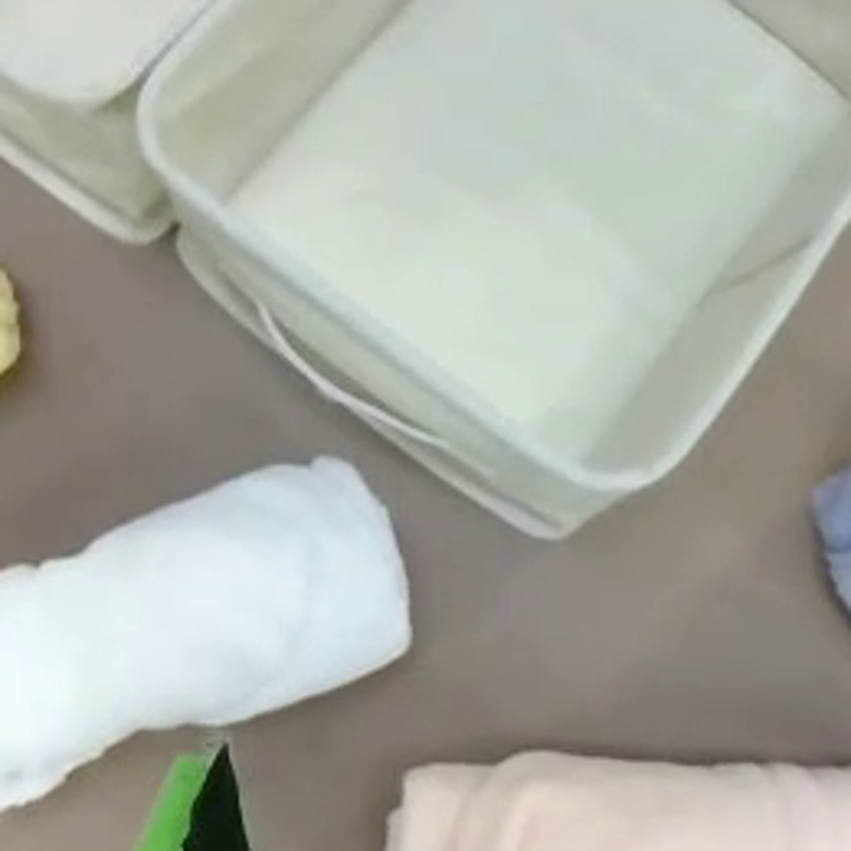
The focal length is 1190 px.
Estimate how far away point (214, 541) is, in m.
0.42
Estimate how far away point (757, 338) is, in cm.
38.9
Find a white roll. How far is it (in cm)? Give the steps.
Location: (240, 600)
Edge pixels: (99, 537), (168, 724)
Size in pixels = √((168 - 99)² + (724 - 537)²) = 199 px
Physical size ≈ 7.3 cm
Distance from the camera = focal length × physical size / size in pixels = 1190 × 7.3 / 199 = 43.7 cm
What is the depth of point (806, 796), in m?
0.46
